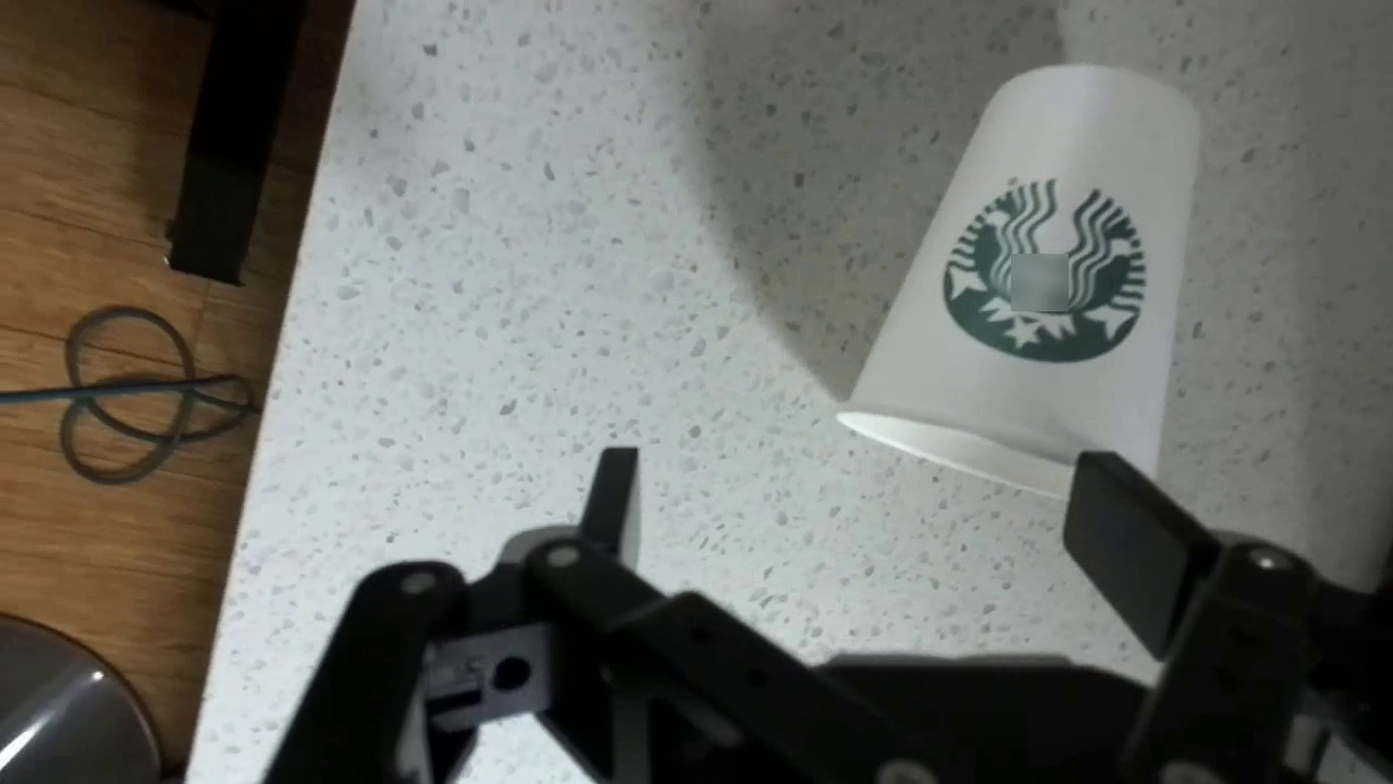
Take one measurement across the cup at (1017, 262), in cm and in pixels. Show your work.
True span ≈ 5.6 cm
Edges: (927, 234), (1175, 311)
Span in the image = √((1175 - 927)² + (311 - 234)²) = 260 px
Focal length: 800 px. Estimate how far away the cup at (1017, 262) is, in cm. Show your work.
Distance from the camera = focal length × true span / span in the image = 800 × 5.6 / 260 = 17.2 cm
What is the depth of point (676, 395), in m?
0.220
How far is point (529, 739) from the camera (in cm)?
22.4
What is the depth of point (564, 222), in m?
0.206
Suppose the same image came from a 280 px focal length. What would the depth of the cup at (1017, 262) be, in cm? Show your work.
Distance from the camera = focal length × true span / span in the image = 280 × 5.6 / 260 = 6.0 cm
